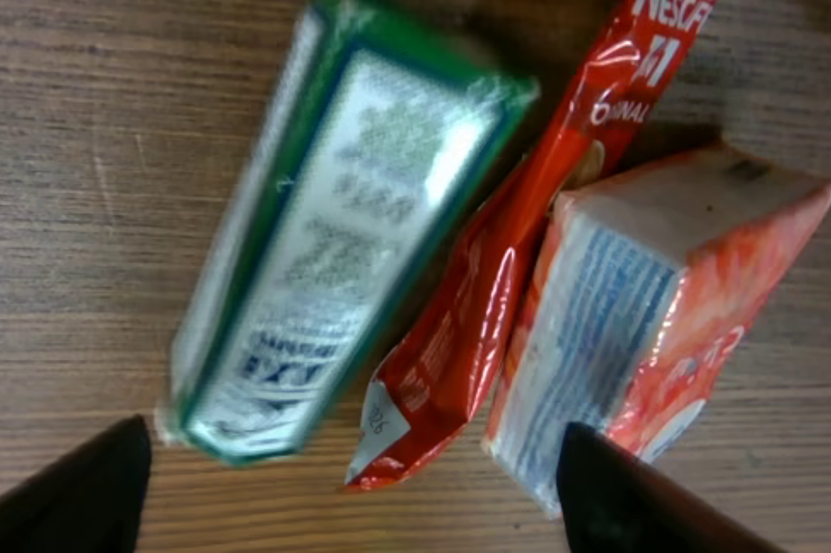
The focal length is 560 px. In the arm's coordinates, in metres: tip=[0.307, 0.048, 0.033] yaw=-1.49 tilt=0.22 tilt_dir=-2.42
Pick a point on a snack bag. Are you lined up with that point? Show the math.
Snack bag: at (674, 243)
Where the gripper would land: (328, 284)
Error right in the image: about 0.052 m
Error up in the image: about 0.034 m
Image right, in the arm's axes = (cos(yaw), sin(yaw)) = (cos(-1.49), sin(-1.49)) = (0.081, -0.997)
Image up, in the arm's axes = (-sin(yaw), cos(yaw)) = (0.997, 0.081)
Move = error right * image right + error up * image up = 0.052 * (0.081, -0.997) + 0.034 * (0.997, 0.081) = (0.038, -0.049) m
New position = tip + move = (0.307, 0.048) + (0.038, -0.049) = (0.345, -0.001) m
Length of the move = sqrt(0.038^2 + (-0.049)^2) = 0.062 m
Lined up (within 0.02 m)? 0.062 >= 0.02, so no
